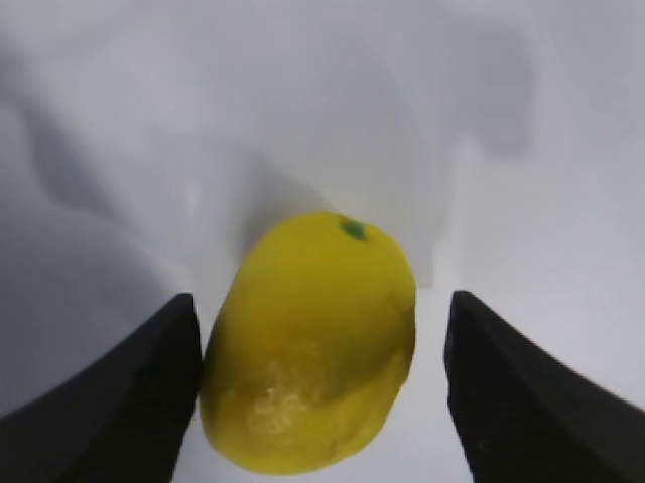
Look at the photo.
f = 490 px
Which is nearer in depth, the spot at [82, 269] or the spot at [573, 199]? spot at [573, 199]
Length of the straight line joining the spot at [428, 37] and the spot at [429, 184], in centimeters? 3.7
how far away is the spot at [387, 152] from the camera in this shot
[centimeters] 13.3
Can you tell how far the spot at [429, 184] is from the camera, in centimeters? 13.4
What depth would a depth sensor at the camera report for the spot at [425, 372], in centimeters? 15.1
